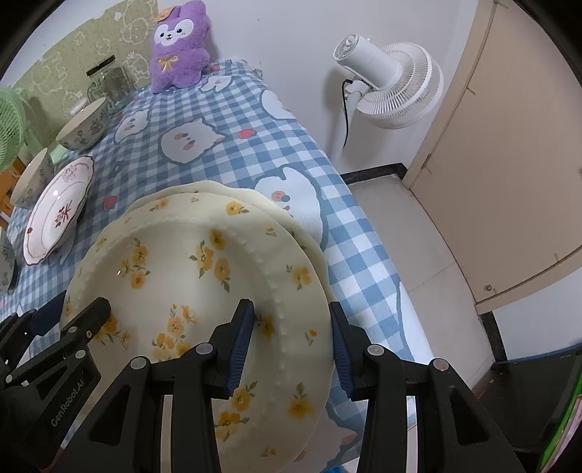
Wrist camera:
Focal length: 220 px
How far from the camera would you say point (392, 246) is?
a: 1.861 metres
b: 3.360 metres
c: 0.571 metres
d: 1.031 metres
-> d
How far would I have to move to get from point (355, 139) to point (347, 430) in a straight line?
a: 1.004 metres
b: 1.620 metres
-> a
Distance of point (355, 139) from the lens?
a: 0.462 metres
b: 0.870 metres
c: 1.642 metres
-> b
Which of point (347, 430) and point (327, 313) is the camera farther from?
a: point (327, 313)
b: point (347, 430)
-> b
